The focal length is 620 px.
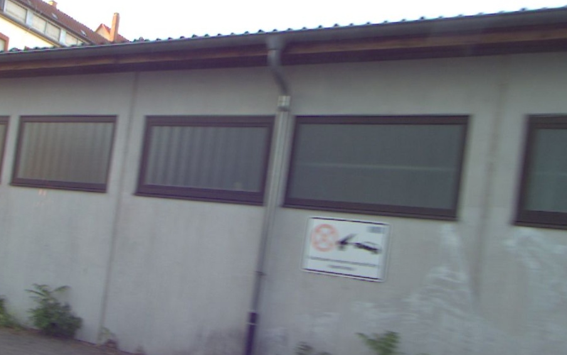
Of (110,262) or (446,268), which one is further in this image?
(110,262)

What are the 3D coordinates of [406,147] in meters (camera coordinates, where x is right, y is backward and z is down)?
(1.24, -6.76, -0.27)

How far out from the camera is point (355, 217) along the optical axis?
22.3ft

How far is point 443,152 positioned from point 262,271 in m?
2.23

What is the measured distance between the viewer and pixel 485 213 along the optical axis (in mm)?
6332

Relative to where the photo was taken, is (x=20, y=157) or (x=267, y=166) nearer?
(x=267, y=166)

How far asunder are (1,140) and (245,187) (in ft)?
15.3

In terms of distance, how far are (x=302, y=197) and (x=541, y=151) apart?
7.75 ft

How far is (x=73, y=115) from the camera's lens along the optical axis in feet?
28.4

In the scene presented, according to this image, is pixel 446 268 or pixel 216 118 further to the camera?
pixel 216 118

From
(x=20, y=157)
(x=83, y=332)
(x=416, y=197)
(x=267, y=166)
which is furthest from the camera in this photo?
(x=20, y=157)

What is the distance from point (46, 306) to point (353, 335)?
438 centimetres

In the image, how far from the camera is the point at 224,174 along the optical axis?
7.60 metres

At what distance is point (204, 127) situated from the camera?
7.80 metres

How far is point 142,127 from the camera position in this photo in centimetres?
817

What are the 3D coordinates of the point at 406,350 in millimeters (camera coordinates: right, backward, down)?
(1236, -6356, 1685)

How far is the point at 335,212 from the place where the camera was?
6930 mm

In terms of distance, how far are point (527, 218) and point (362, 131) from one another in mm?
1863

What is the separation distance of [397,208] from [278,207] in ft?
4.39

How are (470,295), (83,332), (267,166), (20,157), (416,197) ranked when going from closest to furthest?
(470,295)
(416,197)
(267,166)
(83,332)
(20,157)

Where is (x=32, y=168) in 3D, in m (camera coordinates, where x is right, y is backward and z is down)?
(-4.31, -10.29, -0.19)

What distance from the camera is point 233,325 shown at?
711 cm

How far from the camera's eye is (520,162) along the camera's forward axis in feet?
20.7
